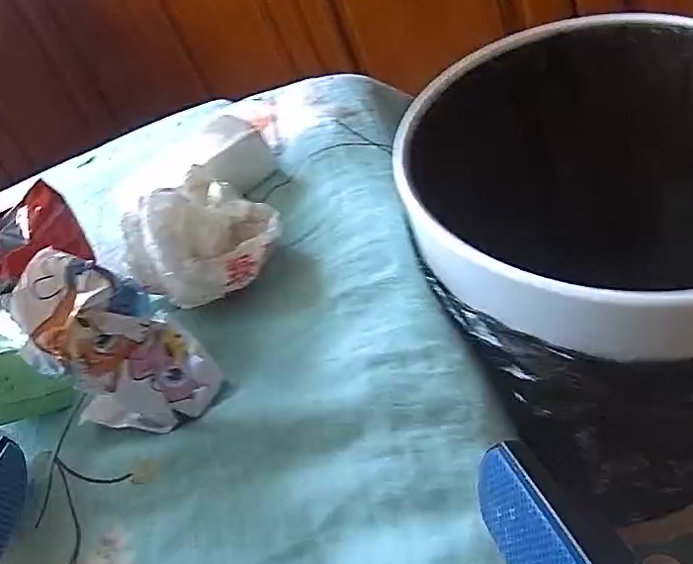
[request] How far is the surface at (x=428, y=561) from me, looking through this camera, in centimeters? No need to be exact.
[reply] 15 cm
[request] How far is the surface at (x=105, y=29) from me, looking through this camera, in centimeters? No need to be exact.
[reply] 128 cm
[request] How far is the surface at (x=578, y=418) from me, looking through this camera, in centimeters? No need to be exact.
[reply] 18 cm
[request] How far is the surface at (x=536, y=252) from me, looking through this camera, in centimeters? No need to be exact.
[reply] 33 cm
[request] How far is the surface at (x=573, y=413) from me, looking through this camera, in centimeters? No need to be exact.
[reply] 18 cm
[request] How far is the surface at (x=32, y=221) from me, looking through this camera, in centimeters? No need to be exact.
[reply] 24 cm
